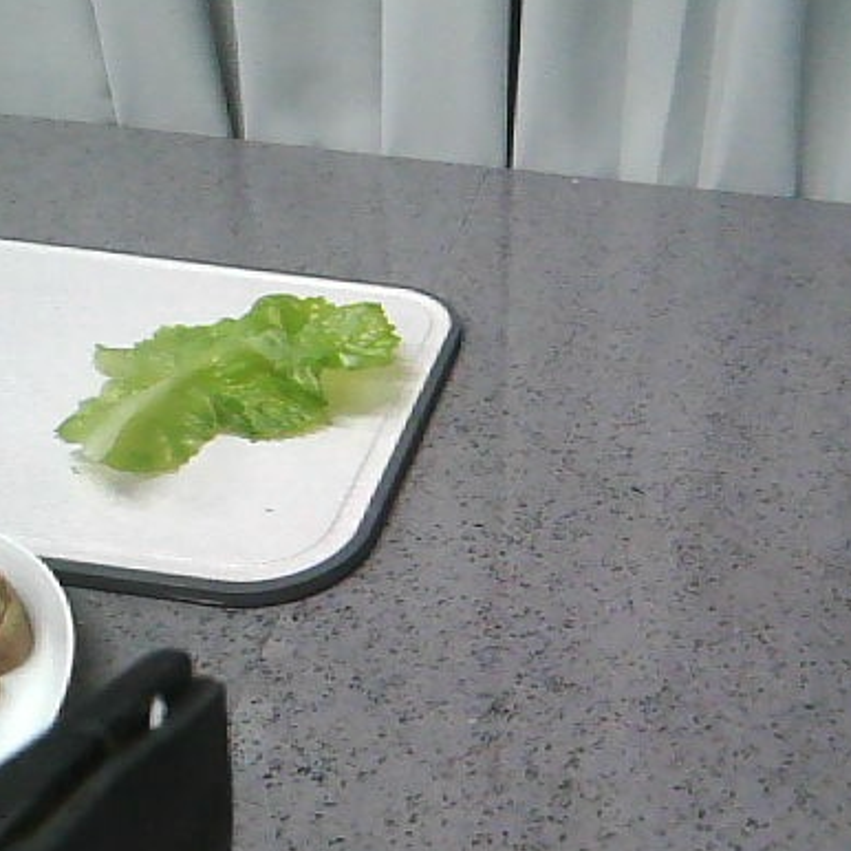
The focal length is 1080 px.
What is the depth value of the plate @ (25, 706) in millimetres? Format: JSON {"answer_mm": 333}
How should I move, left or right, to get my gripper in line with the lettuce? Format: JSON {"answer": "left"}
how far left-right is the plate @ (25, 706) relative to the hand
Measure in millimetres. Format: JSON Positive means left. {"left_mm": 166}
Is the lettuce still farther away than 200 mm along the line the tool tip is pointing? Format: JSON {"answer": true}
